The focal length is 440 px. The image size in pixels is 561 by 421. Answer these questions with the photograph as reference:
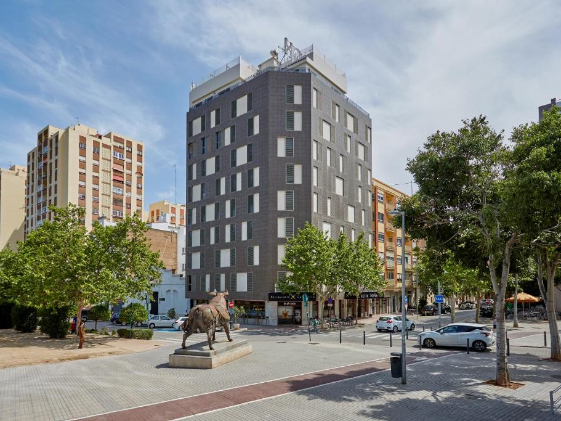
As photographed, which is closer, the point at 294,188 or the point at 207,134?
the point at 294,188

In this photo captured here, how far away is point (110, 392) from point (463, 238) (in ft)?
53.1

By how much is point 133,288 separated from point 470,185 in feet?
72.3

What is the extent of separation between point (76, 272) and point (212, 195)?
30712 millimetres

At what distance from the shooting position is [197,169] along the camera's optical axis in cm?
5985

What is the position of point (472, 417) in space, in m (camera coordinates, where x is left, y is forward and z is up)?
(-5.57, 12.65, -5.99)

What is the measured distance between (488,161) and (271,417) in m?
12.8

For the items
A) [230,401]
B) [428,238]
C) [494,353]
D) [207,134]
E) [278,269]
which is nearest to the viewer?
[230,401]

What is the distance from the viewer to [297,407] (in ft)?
45.5

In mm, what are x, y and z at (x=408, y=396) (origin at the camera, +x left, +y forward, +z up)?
(-4428, 15153, -6404)

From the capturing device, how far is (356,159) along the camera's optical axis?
59041 mm

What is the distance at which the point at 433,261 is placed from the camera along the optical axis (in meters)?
20.7

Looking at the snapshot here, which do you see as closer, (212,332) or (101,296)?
(212,332)

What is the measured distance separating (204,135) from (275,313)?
84.0 ft

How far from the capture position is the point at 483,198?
18078mm

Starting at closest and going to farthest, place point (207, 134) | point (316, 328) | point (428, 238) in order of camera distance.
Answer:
point (428, 238) < point (316, 328) < point (207, 134)

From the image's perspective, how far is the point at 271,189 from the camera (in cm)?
4942

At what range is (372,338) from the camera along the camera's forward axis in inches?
1340

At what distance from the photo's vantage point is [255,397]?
14.9m

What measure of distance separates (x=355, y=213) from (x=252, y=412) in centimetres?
4612

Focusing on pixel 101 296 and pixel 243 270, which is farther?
pixel 243 270

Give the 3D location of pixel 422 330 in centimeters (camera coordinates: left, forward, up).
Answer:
(-1268, 3922, -1074)

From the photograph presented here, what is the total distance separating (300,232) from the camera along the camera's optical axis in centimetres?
4321
